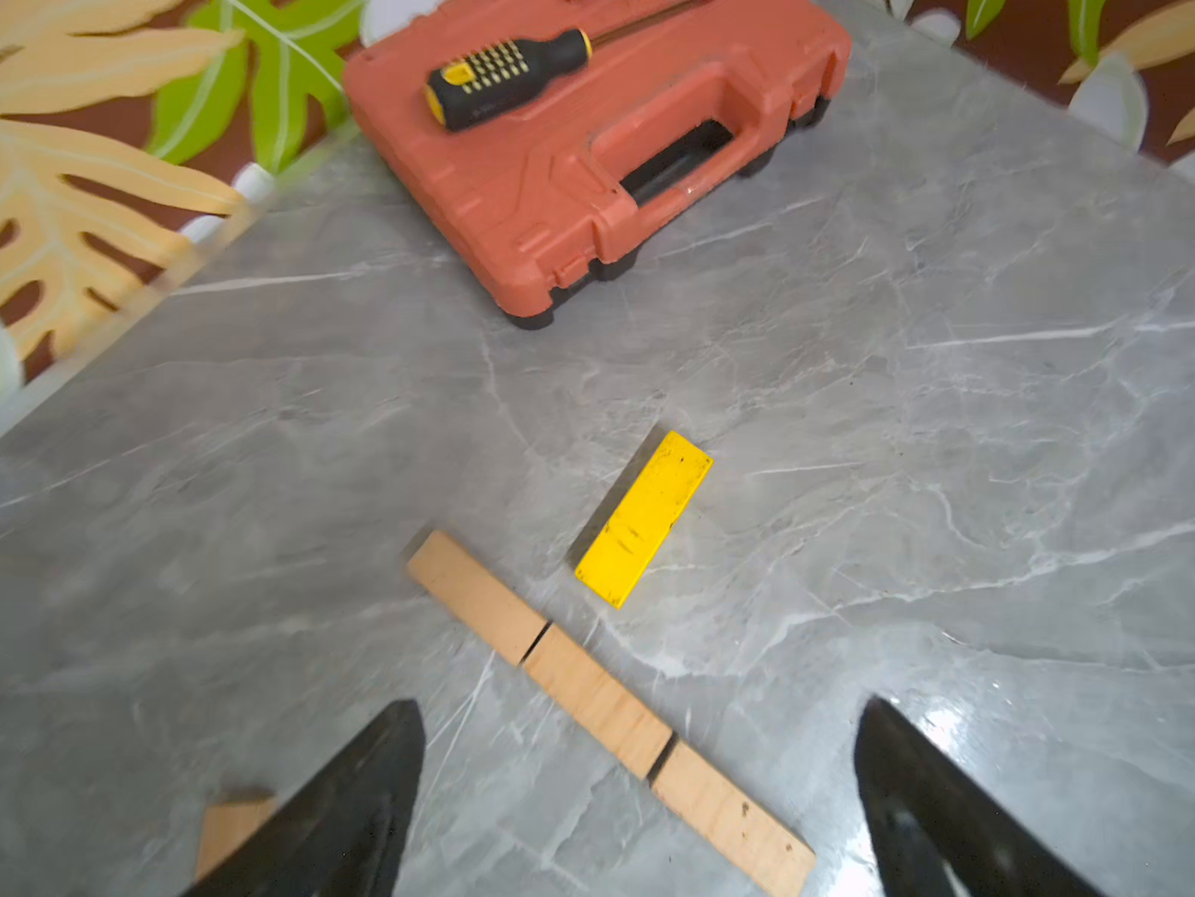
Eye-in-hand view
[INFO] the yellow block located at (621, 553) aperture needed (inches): 1
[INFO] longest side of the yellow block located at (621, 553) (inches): 4
